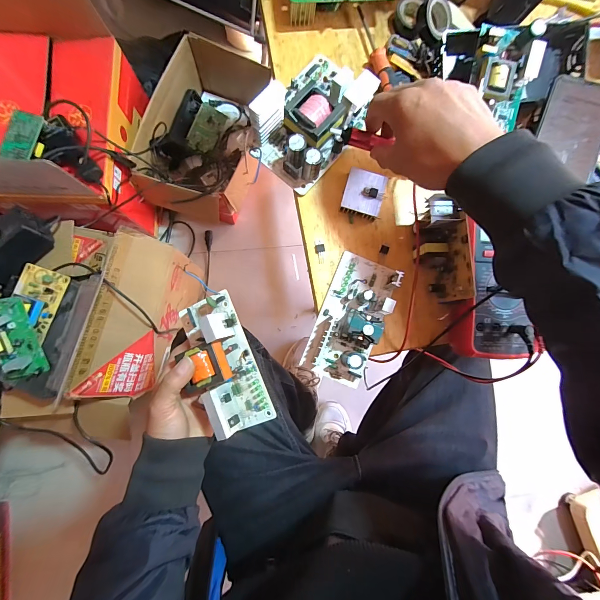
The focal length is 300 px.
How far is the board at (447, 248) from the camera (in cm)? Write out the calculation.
Endpoints: (439, 192), (446, 304)
True size ≈ 12.7 cm
Size in pixels = sqrt((446 - 439)^2 + (304 - 192)^2) = 112 px
Depth = focal length * true size / size in pixels = 300 * 12.7 / 112 = 34.0 cm
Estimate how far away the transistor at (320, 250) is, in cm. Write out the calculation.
Endpoints: (319, 240), (321, 263)
True size ≈ 2.8 cm
Size in pixels = sqrt((321 - 319)^2 + (263 - 240)^2) = 23 px
Depth = focal length * true size / size in pixels = 300 * 2.8 / 23 = 36.5 cm
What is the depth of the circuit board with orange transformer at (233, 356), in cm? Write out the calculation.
Endpoints: (192, 304), (242, 430)
True size ≈ 15.9 cm
Size in pixels = sqrt((242 - 192)^2 + (430 - 304)^2) = 136 px
Depth = focal length * true size / size in pixels = 300 * 15.9 / 136 = 35.1 cm
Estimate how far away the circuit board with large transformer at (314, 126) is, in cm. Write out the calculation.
Endpoints: (371, 71), (277, 175)
True size ≈ 16.9 cm
Size in pixels = sqrt((371 - 277)^2 + (175 - 71)^2) = 140 px
Depth = focal length * true size / size in pixels = 300 * 16.9 / 140 = 36.2 cm
